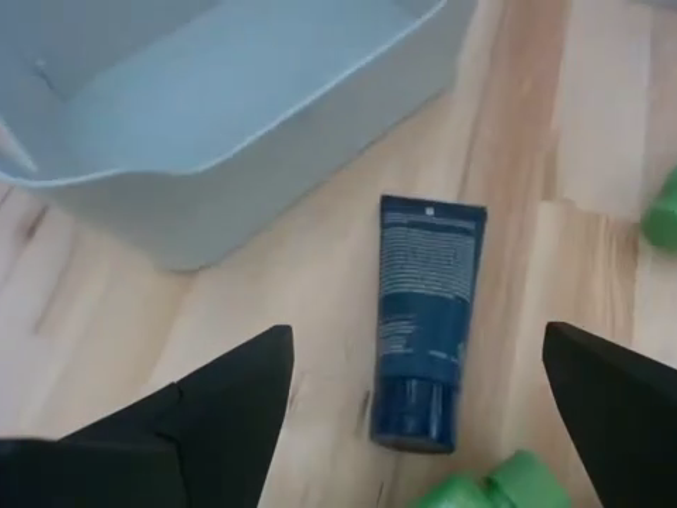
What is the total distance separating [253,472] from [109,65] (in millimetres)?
231

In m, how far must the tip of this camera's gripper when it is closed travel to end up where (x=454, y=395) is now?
0.048

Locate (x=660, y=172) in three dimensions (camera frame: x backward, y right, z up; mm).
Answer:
(-194, 146, 37)

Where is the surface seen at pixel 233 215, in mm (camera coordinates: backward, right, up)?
(-177, -39, 15)

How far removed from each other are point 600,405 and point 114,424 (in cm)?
8.0

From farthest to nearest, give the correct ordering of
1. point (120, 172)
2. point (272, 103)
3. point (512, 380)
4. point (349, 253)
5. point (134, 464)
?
point (272, 103) → point (349, 253) → point (512, 380) → point (120, 172) → point (134, 464)

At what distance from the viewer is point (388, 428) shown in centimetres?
14.0

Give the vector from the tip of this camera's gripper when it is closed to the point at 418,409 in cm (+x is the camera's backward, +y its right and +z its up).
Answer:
(-3.1, 0.4, -2.8)

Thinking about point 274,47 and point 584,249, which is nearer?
point 584,249

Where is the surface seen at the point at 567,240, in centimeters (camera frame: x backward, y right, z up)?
(-18.6, 9.7, 0.6)

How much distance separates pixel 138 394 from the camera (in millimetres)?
179

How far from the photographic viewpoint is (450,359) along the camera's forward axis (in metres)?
0.147

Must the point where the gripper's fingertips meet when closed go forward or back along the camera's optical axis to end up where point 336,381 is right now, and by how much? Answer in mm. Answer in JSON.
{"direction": "forward", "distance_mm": 65}

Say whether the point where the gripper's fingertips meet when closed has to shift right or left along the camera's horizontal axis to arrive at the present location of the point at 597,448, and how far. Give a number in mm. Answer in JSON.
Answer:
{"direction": "right", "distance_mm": 28}

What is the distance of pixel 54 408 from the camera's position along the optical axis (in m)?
0.180

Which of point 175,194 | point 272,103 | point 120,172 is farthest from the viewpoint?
point 272,103

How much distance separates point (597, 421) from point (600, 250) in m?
0.123

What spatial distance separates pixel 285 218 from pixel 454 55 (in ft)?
0.344

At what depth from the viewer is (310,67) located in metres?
0.237

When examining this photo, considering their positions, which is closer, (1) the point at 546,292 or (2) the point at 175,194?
(2) the point at 175,194

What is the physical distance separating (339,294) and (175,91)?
0.138m

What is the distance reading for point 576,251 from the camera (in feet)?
0.601

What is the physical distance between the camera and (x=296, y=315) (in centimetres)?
18.5

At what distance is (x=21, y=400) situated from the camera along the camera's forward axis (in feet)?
0.598

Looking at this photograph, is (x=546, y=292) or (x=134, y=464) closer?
(x=134, y=464)

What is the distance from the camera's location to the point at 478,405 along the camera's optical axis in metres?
0.163

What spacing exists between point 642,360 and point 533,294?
0.336ft
